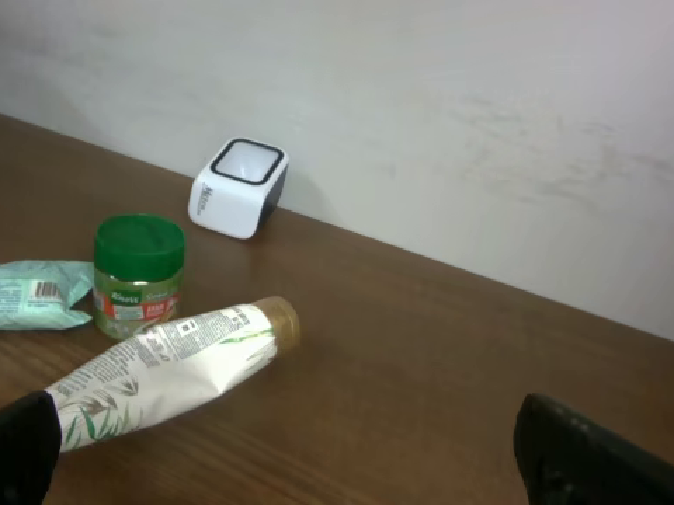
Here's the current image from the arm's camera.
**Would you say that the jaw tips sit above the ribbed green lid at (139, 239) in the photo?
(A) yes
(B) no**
B

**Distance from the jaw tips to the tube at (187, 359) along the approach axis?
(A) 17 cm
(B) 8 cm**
A

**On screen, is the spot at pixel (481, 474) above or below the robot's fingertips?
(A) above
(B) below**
B

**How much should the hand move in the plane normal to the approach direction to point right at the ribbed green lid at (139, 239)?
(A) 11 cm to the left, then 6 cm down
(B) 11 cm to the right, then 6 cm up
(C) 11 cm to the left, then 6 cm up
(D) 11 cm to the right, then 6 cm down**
A

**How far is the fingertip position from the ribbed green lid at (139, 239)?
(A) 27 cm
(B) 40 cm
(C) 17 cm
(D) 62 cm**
A

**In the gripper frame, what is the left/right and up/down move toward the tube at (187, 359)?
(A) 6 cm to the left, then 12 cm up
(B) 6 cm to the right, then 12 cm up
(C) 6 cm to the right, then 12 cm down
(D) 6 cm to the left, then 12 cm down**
D

